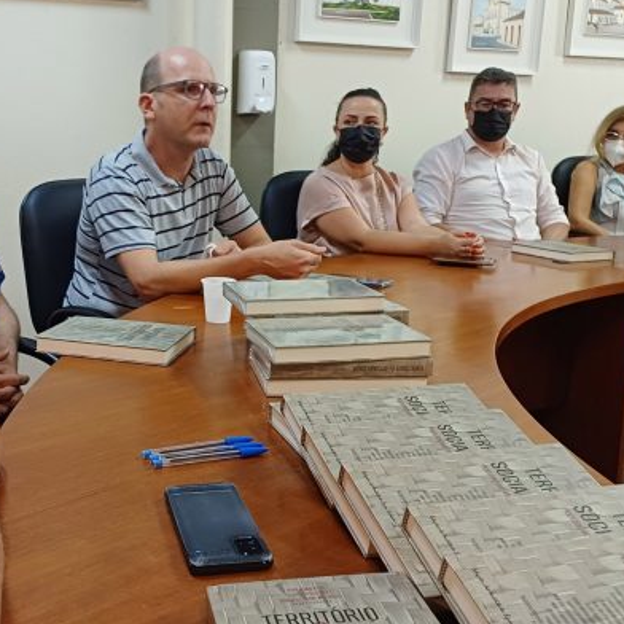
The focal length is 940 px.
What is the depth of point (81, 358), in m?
1.406
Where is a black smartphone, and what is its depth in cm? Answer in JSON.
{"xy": [215, 529], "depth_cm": 87.8}
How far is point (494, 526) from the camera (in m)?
0.763
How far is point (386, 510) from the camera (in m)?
0.831
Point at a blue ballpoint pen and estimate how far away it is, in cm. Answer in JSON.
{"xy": [207, 457], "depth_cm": 103.9}
